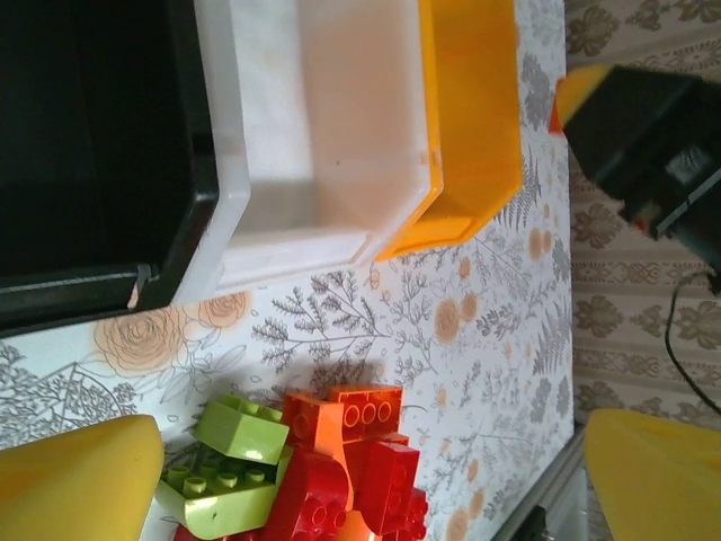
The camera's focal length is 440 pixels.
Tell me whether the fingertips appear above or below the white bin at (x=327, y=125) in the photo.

below

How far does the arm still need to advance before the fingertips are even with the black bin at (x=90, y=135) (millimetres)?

114 millimetres

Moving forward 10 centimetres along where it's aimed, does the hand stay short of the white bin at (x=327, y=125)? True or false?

true

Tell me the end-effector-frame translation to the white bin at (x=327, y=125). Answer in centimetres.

left: 2.4 centimetres, then up: 3.6 centimetres, then forward: 20.0 centimetres

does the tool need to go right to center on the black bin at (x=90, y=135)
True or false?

false

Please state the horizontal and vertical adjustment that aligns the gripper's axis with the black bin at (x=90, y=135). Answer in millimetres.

left: 114 millimetres, then up: 44 millimetres

